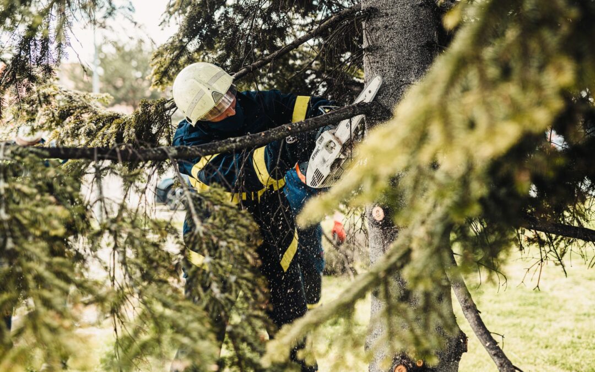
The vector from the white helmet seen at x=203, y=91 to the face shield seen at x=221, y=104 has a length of 0.10 metres.
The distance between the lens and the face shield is 2.22 metres.
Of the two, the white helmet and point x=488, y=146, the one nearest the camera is point x=488, y=146.
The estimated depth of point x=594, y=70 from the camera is 0.94 metres.
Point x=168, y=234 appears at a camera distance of 1.26 metres.
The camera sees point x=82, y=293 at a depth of 1.16 metres.
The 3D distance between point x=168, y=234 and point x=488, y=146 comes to 0.78 metres.
